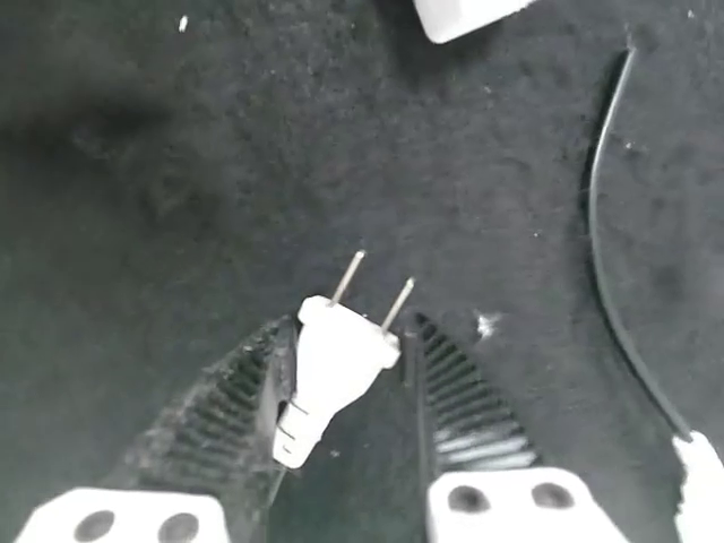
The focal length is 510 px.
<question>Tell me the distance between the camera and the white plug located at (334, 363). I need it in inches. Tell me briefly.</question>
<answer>Close to 4.6 inches.</answer>
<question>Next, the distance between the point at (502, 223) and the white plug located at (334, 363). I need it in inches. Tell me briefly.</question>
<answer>2.5 inches or so.</answer>
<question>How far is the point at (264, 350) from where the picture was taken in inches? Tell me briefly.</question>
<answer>Maybe 4.4 inches.</answer>
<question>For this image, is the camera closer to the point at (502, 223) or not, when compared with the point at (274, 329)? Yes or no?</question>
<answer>no</answer>
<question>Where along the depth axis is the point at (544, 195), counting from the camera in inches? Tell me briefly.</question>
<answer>I'd say 5.8 inches.</answer>
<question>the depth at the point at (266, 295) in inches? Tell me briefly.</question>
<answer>Looks like 4.8 inches.</answer>
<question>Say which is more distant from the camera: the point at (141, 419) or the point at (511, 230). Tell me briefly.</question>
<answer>That would be the point at (511, 230).</answer>
